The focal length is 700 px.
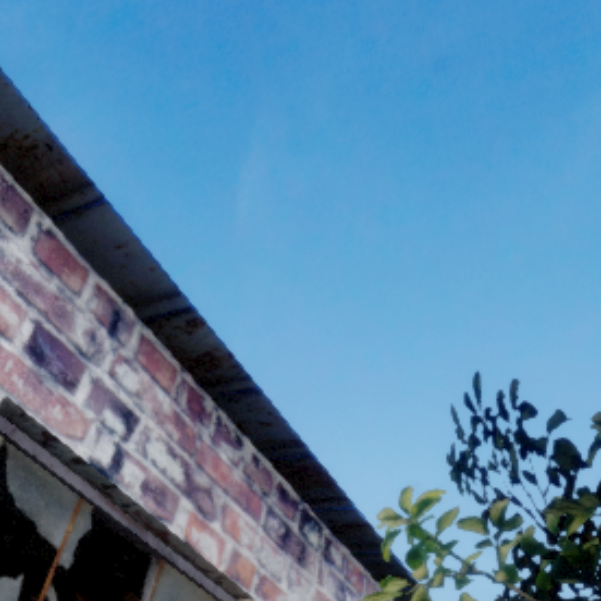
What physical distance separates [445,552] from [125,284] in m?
1.68

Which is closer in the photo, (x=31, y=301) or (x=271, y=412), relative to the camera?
(x=31, y=301)

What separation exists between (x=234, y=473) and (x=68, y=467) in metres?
1.00

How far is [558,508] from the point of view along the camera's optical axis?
97.8 inches

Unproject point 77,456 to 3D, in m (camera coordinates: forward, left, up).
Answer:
(2.52, 0.85, -0.60)

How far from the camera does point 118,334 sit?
9.44ft

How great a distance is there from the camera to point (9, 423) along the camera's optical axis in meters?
2.42

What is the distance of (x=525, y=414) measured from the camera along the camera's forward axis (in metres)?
3.25

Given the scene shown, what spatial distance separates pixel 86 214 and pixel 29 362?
0.60m

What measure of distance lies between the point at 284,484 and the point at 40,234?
1.93 metres

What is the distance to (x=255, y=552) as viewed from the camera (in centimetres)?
339

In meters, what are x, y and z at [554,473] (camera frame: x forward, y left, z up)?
(3.12, -1.13, -0.80)

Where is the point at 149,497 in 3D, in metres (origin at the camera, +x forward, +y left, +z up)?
(2.79, 0.64, -0.84)

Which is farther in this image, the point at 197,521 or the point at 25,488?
the point at 25,488

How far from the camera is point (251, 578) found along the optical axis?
10.8 ft

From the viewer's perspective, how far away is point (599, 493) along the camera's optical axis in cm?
369

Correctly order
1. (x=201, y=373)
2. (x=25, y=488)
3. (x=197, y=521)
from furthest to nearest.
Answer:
(x=25, y=488), (x=201, y=373), (x=197, y=521)

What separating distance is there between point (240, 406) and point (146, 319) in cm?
67

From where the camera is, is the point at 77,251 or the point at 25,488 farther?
the point at 25,488

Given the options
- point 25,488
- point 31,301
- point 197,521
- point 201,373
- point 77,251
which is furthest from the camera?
point 25,488

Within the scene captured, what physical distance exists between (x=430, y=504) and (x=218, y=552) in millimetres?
1108

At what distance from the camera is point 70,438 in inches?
98.3

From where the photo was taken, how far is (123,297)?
2942mm
